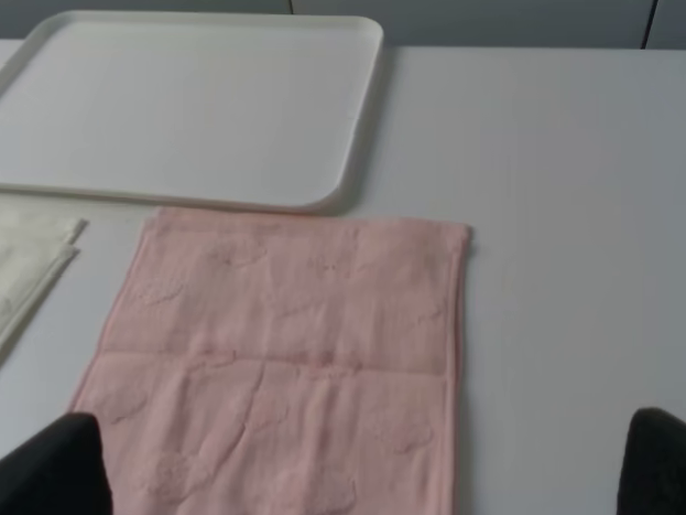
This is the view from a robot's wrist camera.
Prompt: So how far away from us is the cream towel seen at (x=19, y=268) in this picture in centimetres? Tell me briefly.
Response: Maybe 49 cm.

Prompt: As seen in the photo, which lies farther from the camera: point (x=491, y=432) or the tray seen at (x=184, y=103)? Tell me briefly.
Response: The tray seen at (x=184, y=103), I'd say.

Prompt: Distance of the pink towel seen at (x=295, y=358) from the lens in centimetres? Tell me briefly.
Response: About 42 cm.

Prompt: Length of the straight line joining the pink towel seen at (x=295, y=358) and the cream towel seen at (x=19, y=268) in centimetres? Tell me briefly.
Response: roughly 23 cm

Prompt: What depth does the camera see point (x=453, y=242) at in centimetres? Tell me briefly.
Response: Maybe 47 cm.

Prompt: Which is nearer to us in this shot, point (x=177, y=261) or point (x=162, y=42)? Answer in a sentence.
Response: Point (x=177, y=261) is in front.

Prompt: Is point (x=531, y=318) in excess of 23 cm from the lens?
Response: Yes

